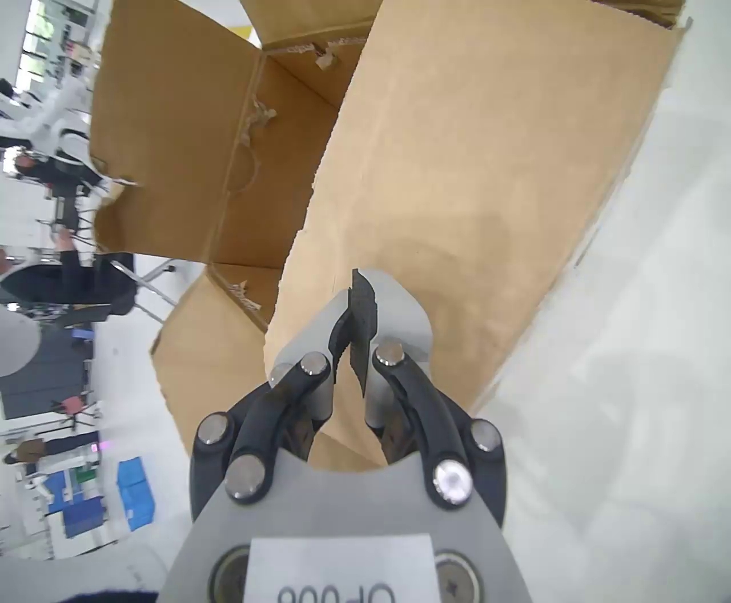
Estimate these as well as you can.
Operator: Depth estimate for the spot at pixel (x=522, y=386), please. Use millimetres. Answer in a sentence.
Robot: Measured from the camera, the spot at pixel (x=522, y=386) is 253 mm away.
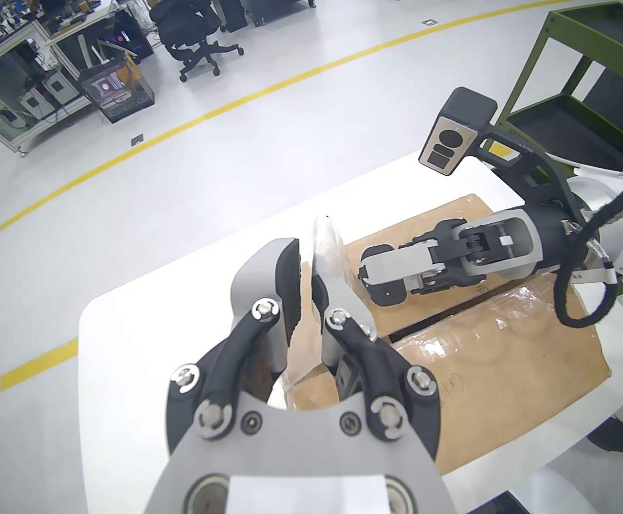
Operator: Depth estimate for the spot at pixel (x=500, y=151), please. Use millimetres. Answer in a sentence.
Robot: Measured from the camera, the spot at pixel (x=500, y=151) is 1267 mm away.
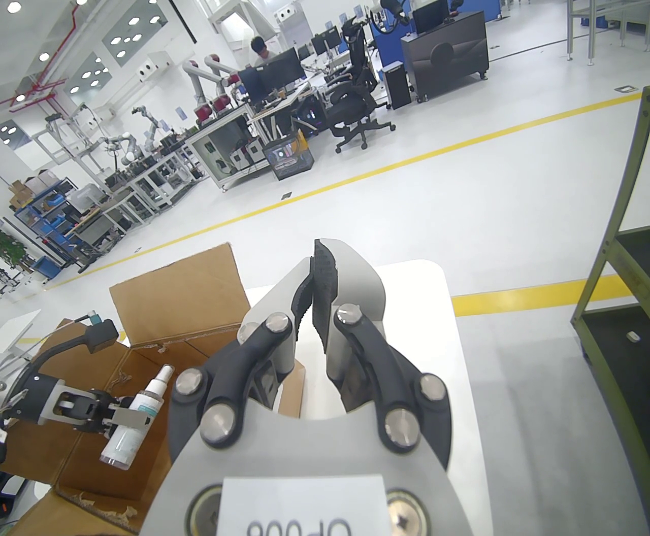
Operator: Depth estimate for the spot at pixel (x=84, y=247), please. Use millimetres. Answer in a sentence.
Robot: Measured from the camera, the spot at pixel (x=84, y=247) is 4537 mm away.
